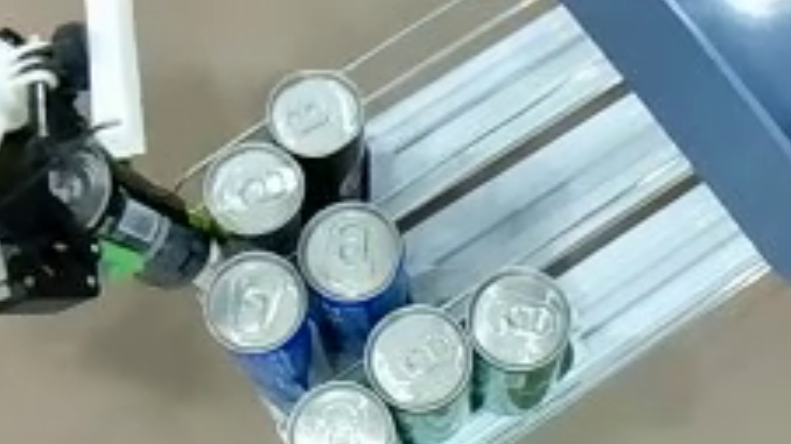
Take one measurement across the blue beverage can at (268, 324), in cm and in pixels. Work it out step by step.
Real span ≈ 4.6 cm
Opposite edges: (234, 354), (306, 293)
Span in pixels = √((306 − 234)² + (354 − 293)²) = 94 px
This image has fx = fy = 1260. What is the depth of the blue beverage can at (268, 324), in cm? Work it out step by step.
Distance = focal length × real span / span in pixels = 1260 × 4.6 / 94 = 61.7 cm
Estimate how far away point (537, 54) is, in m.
0.794
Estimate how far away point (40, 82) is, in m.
0.479
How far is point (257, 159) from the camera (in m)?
0.652
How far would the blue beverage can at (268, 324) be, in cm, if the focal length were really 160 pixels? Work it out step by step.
Distance = focal length × real span / span in pixels = 160 × 4.6 / 94 = 7.8 cm
